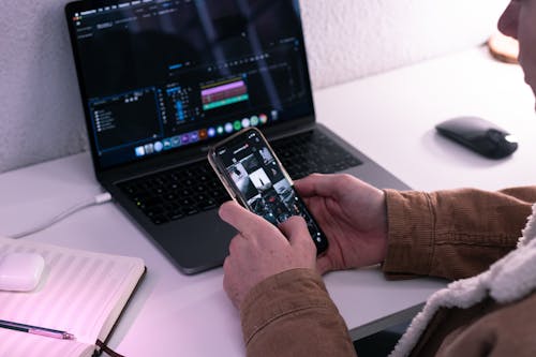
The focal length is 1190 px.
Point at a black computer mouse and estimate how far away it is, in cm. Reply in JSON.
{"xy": [479, 136], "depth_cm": 139.0}
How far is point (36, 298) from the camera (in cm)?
115.2
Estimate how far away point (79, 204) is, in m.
1.321
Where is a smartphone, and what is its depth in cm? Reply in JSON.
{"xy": [261, 180], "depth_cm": 121.7}
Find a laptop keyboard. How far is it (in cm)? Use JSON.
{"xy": [211, 191], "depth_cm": 131.9}
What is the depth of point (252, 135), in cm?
123.7
